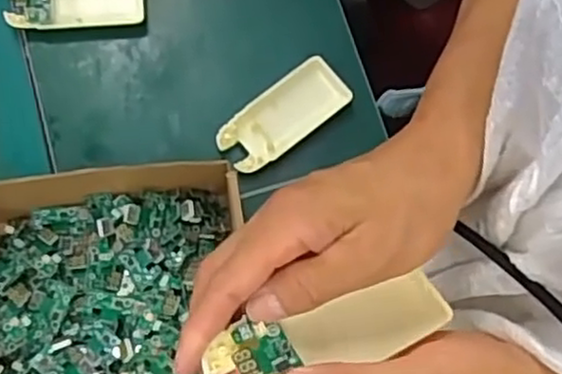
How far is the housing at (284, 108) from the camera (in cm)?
54.4
